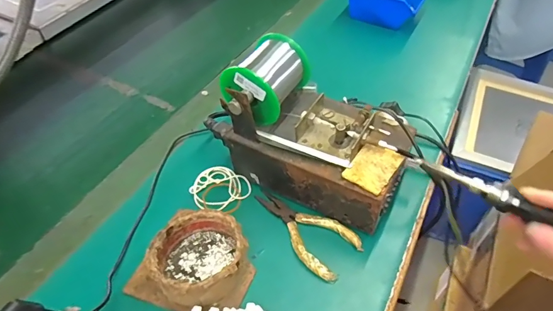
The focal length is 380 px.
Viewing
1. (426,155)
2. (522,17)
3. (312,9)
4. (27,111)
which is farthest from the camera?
(522,17)

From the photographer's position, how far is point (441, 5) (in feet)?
2.383

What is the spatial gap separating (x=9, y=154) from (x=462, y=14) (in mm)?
753

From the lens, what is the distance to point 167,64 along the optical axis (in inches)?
25.24

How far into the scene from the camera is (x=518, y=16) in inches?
45.03

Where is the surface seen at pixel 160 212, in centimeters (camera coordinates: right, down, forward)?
(-12.4, 6.2, 43.3)

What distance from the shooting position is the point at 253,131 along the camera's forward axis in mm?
393

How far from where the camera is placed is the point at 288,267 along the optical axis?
38.2cm

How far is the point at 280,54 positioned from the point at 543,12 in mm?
1122

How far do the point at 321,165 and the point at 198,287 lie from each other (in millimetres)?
157

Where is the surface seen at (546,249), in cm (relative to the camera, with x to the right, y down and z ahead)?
(20.3, 7.1, 26.0)

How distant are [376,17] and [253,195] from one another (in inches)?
16.94

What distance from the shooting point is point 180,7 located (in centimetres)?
78.0

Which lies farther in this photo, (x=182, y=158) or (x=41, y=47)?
(x=41, y=47)

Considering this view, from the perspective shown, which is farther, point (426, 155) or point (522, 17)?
point (522, 17)

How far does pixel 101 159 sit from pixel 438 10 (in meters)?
0.636

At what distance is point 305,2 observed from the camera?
0.733 m

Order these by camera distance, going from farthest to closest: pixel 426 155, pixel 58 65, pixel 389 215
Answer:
pixel 58 65
pixel 426 155
pixel 389 215

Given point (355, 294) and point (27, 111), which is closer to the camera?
point (355, 294)

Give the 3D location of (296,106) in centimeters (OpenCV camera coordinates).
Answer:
(2.5, -5.7, 44.4)

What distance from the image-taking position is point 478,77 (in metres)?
1.146

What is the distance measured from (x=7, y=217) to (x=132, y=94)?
21.9cm

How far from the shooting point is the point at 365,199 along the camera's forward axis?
35.8 cm
